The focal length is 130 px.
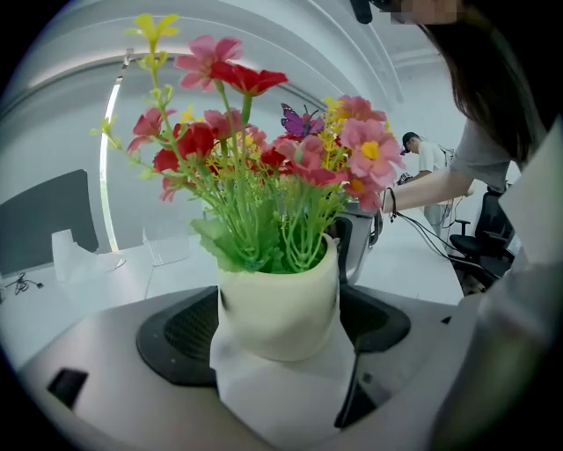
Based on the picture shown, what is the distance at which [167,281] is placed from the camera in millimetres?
170

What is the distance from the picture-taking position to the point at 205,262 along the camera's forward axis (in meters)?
0.24

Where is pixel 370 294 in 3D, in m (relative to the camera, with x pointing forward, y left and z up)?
(0.061, -0.049, -0.039)

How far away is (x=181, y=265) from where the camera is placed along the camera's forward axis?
219mm

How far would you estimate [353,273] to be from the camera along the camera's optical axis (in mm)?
112

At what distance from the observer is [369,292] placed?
0.06 m

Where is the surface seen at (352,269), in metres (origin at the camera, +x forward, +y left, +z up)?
(0.113, -0.066, -0.043)

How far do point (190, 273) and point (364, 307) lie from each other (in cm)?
25.5

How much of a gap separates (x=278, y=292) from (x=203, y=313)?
0.144 ft

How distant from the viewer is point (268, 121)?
71.6 cm

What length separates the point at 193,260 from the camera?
0.800 feet

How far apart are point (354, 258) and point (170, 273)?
290 mm

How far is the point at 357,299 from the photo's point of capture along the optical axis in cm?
6.1
